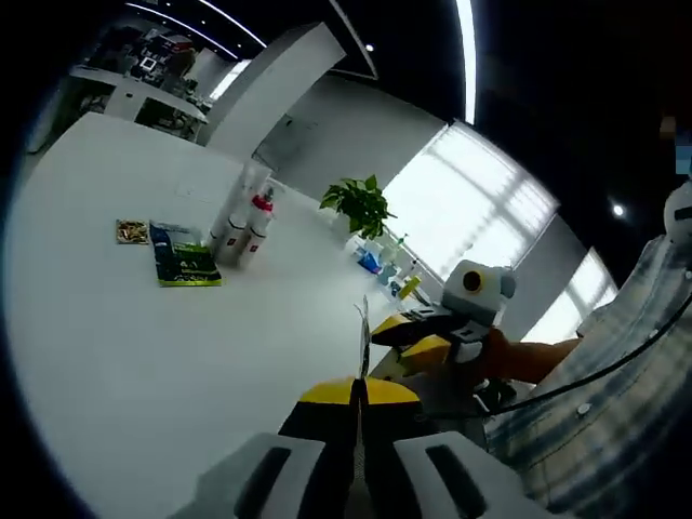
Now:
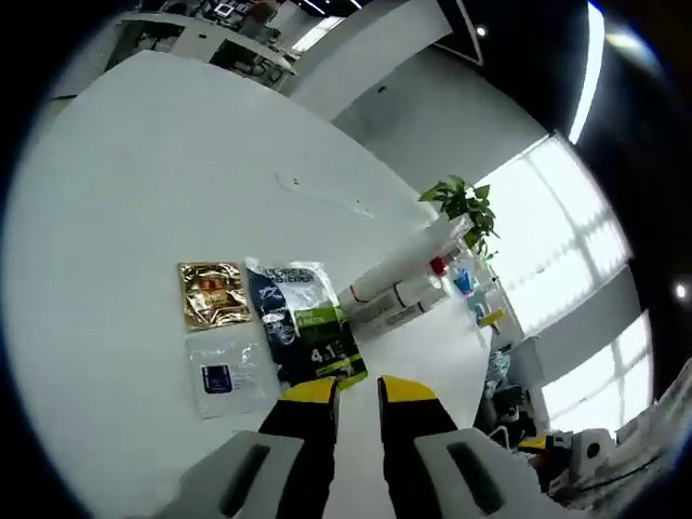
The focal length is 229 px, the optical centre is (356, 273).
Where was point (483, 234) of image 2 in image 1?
[380, 217]
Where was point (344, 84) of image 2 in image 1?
[253, 124]
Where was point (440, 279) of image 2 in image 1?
[265, 213]
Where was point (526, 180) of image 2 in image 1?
[432, 170]
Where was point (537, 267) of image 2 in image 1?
[464, 244]
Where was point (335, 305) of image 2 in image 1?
[203, 245]
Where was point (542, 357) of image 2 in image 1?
[498, 325]
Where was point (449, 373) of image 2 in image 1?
[335, 314]
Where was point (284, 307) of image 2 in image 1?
[168, 240]
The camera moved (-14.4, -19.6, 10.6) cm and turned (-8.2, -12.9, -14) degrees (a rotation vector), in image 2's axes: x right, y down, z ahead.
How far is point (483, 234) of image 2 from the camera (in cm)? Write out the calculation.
Same point in image 1: (380, 217)
Lens distortion: too large to triangulate
Estimated depth ≈ 97.4 cm
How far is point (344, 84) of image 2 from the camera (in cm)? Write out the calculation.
Same point in image 1: (253, 124)
Lens distortion: too large to triangulate
Estimated depth ≈ 189.2 cm
